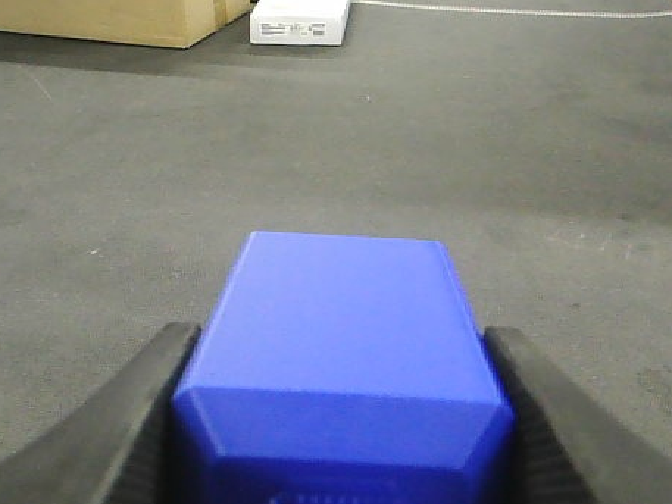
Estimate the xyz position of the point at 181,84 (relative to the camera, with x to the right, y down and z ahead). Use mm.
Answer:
(-201, -219, 939)

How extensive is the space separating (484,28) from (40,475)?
118.0 centimetres

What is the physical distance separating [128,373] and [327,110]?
776 mm

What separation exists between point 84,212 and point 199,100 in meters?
0.286

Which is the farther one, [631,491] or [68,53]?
[68,53]

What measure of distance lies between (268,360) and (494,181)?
2.061 feet

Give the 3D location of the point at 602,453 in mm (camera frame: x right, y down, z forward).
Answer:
(30, 23, 85)

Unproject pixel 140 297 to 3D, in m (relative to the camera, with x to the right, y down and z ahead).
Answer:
(-0.144, 0.033, 0.544)

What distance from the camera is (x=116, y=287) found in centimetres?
55.4

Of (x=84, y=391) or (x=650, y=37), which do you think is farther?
(x=650, y=37)

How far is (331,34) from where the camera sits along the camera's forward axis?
1074 millimetres

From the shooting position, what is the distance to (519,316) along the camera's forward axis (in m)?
0.520

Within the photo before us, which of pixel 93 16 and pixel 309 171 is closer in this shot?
pixel 309 171

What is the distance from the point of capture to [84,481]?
7.8 centimetres

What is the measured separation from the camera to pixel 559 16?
4.004 ft

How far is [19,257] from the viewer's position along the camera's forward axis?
23.25 inches

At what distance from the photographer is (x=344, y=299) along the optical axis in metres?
0.121

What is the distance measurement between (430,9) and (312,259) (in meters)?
1.227

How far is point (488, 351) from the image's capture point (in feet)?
0.369

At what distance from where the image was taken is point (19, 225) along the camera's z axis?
0.633m

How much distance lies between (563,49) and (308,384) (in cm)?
107.7

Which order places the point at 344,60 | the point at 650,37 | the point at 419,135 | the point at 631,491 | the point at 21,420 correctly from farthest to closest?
the point at 650,37 → the point at 344,60 → the point at 419,135 → the point at 21,420 → the point at 631,491

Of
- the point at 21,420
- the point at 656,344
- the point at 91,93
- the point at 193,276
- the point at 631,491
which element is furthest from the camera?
the point at 91,93
